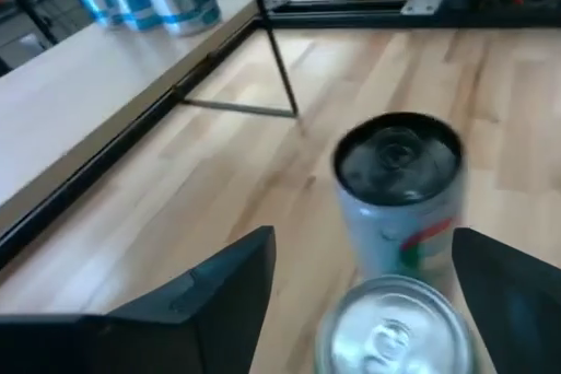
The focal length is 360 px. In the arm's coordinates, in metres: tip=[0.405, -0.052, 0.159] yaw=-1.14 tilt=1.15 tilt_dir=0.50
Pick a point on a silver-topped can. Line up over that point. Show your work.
Silver-topped can: at (393, 332)
Where the gripper would land: (374, 304)
Offset right in the image ≈ 0.007 m
Offset up in the image ≈ -0.012 m
Image right, in the arm's axes = (cos(yaw), sin(yaw)) = (cos(-1.14), sin(-1.14)) = (0.418, -0.909)
Image up, in the arm's axes = (-sin(yaw), cos(yaw)) = (0.909, 0.418)
Move = offset right × image right + offset up × image up = 0.007 × (0.418, -0.909) + (-0.012) × (0.909, 0.418) = (-0.008, -0.011) m
Goal = tip + move = (0.405, -0.052) + (-0.008, -0.011) = (0.397, -0.063) m
Length of the move = √((-0.008)² + (-0.011)²) = 0.014 m
Lined up before the move (within 0.02 m)? 0.014 < 0.02, so yes
